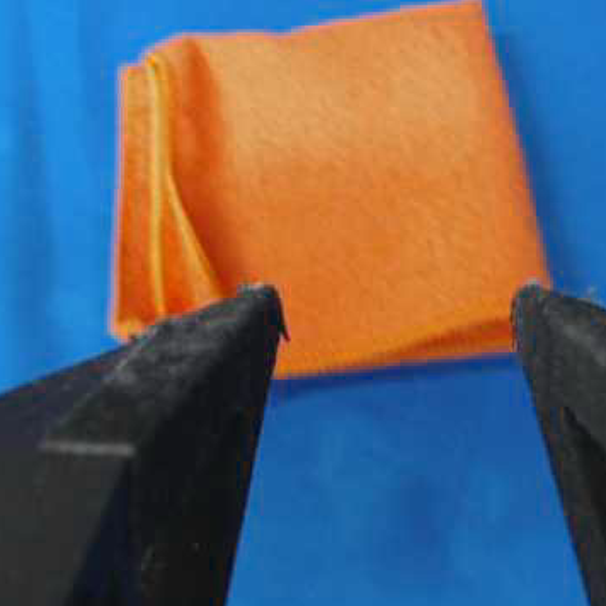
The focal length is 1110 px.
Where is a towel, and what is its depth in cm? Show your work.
Pixel: (336, 162)
Edge pixels: (116, 221), (523, 170)
Size in pixels = √((523 - 116)² + (221 - 170)²) = 410 px
Physical size ≈ 13.8 cm
Distance from the camera = focal length × physical size / size in pixels = 1110 × 13.8 / 410 = 37.4 cm
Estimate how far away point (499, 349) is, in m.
0.352
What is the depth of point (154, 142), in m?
0.379
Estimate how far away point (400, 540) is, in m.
0.331
